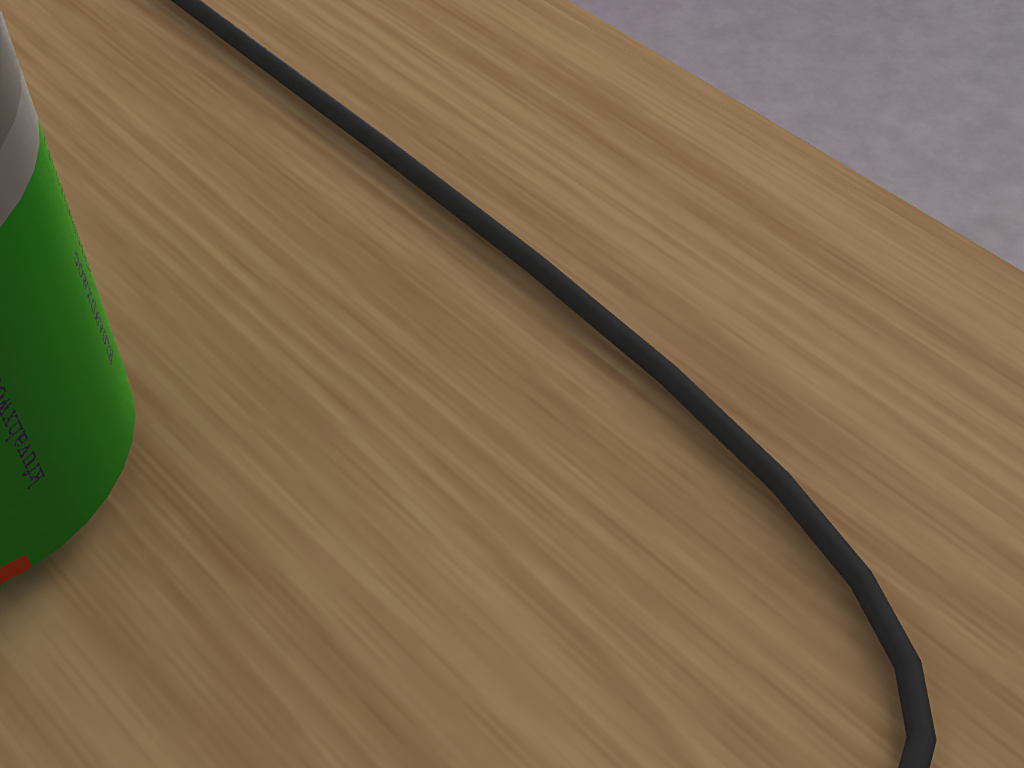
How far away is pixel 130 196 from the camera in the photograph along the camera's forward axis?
264 millimetres

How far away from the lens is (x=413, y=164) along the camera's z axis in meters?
0.263

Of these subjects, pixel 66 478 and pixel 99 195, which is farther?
pixel 99 195

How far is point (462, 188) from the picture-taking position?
265 mm

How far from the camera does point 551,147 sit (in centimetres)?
27.2

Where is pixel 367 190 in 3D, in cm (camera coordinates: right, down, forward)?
(-2.8, -3.7, 26.5)

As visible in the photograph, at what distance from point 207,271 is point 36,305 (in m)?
0.072

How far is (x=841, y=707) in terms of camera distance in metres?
0.195

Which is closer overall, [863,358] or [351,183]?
[863,358]

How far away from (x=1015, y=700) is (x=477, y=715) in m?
0.076

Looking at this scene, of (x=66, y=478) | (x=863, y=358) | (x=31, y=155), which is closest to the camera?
(x=31, y=155)

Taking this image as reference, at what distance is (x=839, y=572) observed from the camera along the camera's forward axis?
0.207 metres

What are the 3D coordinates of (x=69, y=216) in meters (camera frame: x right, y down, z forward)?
(-0.062, -0.023, 0.192)

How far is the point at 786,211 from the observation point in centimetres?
26.0

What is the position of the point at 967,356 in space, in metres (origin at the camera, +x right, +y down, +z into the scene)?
(0.078, -0.005, 0.236)

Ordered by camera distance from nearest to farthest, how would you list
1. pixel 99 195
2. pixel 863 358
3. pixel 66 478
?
1. pixel 66 478
2. pixel 863 358
3. pixel 99 195

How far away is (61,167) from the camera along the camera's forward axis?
27.0 centimetres

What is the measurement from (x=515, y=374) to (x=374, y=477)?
0.103 feet

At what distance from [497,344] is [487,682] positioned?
0.212 ft

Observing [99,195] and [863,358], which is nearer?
[863,358]

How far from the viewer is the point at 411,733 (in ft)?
0.632

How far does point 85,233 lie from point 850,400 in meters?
0.143

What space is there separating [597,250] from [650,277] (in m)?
0.012
